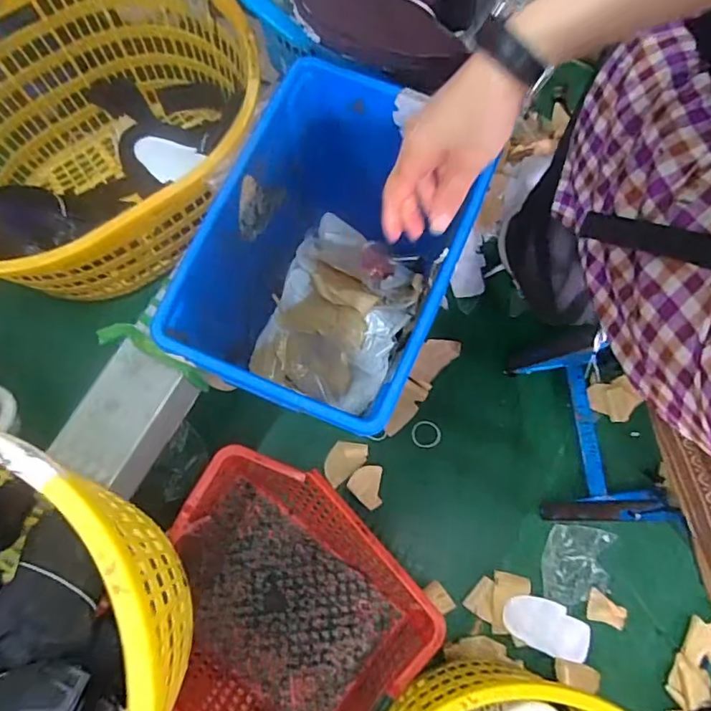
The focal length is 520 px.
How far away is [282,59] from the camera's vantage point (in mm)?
793

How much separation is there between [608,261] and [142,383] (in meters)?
0.62

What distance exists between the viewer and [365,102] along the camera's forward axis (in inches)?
25.25

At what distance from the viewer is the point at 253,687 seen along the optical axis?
87.6 cm

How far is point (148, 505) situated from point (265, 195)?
589mm

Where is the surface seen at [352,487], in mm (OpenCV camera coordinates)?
(-5, 238, 943)

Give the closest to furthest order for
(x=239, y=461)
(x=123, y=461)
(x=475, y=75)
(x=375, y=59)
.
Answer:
(x=475, y=75), (x=375, y=59), (x=123, y=461), (x=239, y=461)

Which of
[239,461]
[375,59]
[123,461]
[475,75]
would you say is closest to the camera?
[475,75]

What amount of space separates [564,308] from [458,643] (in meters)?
0.60

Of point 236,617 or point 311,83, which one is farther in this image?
point 236,617

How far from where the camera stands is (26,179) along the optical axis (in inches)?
41.36

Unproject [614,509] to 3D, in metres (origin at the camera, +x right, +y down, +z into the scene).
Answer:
(0.410, 0.243, 0.829)

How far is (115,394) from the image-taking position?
29.11 inches

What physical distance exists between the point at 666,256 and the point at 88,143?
109.5 centimetres

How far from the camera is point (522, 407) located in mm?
960

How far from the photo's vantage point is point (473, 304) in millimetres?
1030

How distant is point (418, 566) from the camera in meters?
0.93

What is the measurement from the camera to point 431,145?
338 millimetres

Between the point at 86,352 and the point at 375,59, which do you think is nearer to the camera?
the point at 375,59

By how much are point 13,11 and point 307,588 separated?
1091 millimetres

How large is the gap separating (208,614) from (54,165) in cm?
92.3

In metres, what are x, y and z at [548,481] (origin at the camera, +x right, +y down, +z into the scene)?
(0.348, 0.227, 0.946)

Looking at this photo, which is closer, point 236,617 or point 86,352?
point 236,617
